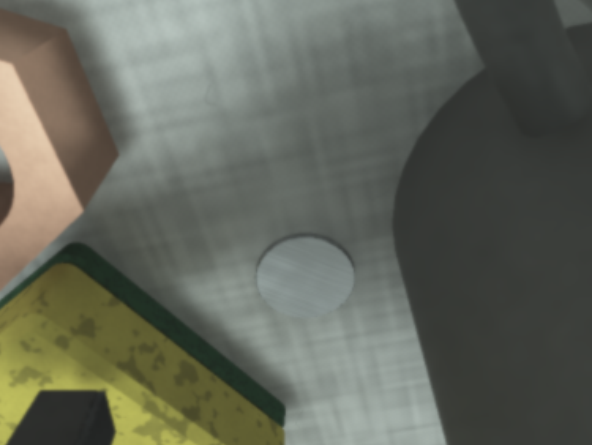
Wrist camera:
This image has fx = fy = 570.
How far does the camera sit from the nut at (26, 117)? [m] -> 0.077
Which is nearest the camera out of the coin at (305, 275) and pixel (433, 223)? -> pixel (433, 223)
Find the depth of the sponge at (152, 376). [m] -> 0.104
